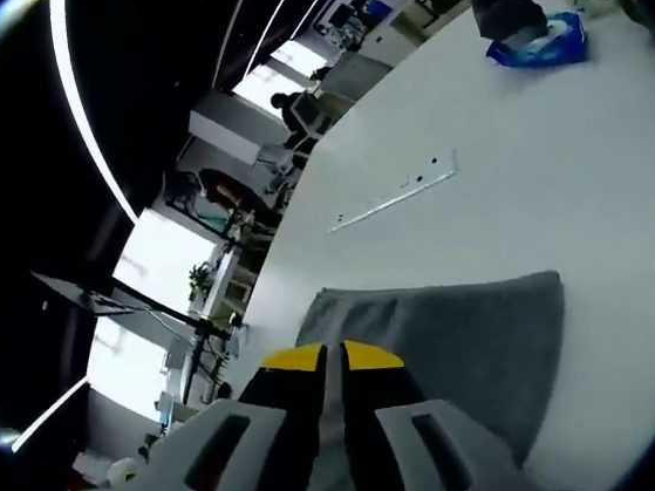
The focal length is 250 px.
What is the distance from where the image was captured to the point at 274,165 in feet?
10.549

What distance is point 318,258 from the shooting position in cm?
49.5

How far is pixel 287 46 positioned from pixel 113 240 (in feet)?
20.242

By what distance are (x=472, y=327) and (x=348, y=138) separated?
0.662m

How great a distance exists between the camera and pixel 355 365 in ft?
0.283

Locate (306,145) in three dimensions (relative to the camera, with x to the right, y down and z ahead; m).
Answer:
(-0.223, -1.054, 2.470)

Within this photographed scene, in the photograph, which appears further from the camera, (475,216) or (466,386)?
(475,216)

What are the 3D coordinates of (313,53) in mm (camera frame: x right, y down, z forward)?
(-366, -5076, 5104)

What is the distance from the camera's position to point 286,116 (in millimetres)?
2328

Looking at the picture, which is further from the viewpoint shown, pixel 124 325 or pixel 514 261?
pixel 124 325

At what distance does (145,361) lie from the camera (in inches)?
126.91

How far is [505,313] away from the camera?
14.2cm

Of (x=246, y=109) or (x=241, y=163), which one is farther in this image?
(x=241, y=163)

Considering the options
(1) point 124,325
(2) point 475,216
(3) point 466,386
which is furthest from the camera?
(1) point 124,325

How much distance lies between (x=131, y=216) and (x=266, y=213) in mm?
2747

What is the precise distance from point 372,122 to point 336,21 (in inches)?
220.72

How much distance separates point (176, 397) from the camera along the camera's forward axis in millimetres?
3134

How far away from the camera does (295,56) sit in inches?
195.96

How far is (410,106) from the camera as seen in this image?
0.437m

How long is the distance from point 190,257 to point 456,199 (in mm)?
4719

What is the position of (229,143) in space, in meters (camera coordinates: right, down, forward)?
(-1.830, -1.873, 4.053)

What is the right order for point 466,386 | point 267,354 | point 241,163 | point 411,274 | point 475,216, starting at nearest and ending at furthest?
point 466,386, point 475,216, point 411,274, point 267,354, point 241,163

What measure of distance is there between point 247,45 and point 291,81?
153.0 cm
